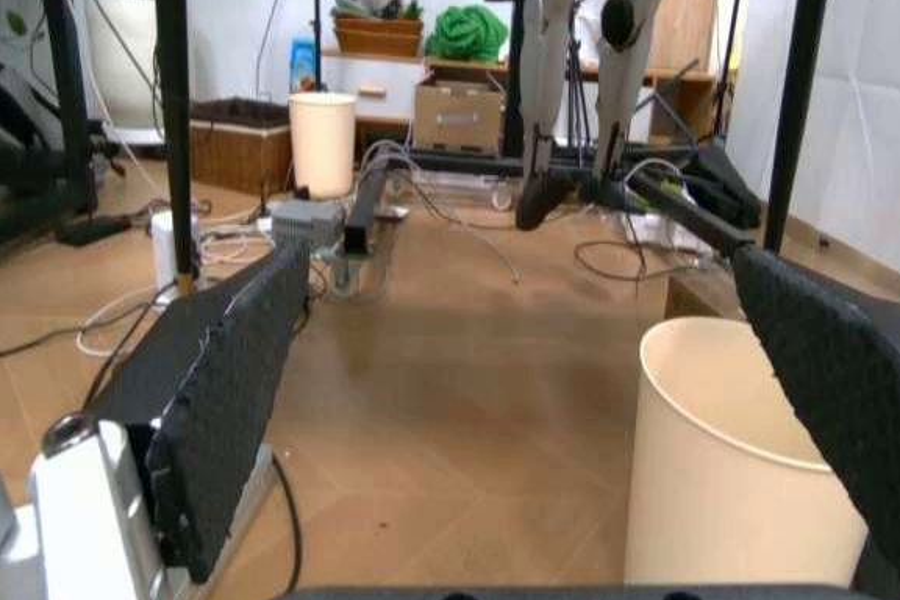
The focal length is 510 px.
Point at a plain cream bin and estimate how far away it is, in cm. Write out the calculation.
Location: (322, 117)
Opposite edges: (292, 146), (353, 146)
Span in the image = 353 − 292 = 61 px
Real span ≈ 21.3 cm
Distance from the camera = focal length × real span ÷ span in the image = 510 × 21.3 ÷ 61 = 178.1 cm
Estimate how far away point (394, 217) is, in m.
1.727
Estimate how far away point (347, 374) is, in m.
0.964
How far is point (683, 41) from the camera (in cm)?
227.5
